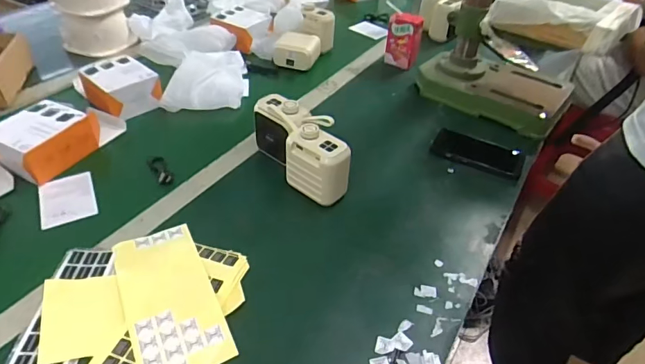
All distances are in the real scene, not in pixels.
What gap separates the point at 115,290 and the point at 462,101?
2.178ft

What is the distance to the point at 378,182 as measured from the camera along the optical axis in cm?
67.1

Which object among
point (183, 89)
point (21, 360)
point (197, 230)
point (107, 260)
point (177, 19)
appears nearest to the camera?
point (21, 360)

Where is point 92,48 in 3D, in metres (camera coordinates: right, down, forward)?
(-0.505, -0.292, 0.944)

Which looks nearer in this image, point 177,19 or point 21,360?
point 21,360

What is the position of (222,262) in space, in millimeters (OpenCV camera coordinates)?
(-123, 100, 531)

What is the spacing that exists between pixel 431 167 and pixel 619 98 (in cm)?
92.1

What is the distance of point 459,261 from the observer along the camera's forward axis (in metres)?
0.548

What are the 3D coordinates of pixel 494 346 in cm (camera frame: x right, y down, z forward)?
(41.9, 40.1, 104.5)

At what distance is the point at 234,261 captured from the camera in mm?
535

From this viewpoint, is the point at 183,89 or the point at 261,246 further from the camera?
the point at 183,89

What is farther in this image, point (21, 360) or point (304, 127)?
point (304, 127)

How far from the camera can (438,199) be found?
0.652m

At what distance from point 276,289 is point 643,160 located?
1.846 ft

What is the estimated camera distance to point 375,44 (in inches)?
42.01

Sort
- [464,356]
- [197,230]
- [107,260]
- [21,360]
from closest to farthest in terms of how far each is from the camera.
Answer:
[21,360] → [107,260] → [197,230] → [464,356]

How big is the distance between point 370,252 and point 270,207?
164 mm

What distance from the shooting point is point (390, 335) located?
0.475 m

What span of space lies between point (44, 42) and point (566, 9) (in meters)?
1.073

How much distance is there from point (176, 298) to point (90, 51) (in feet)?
2.325

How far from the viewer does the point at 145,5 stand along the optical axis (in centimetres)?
116.7

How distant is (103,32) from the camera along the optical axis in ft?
3.077

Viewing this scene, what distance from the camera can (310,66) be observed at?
3.060 ft
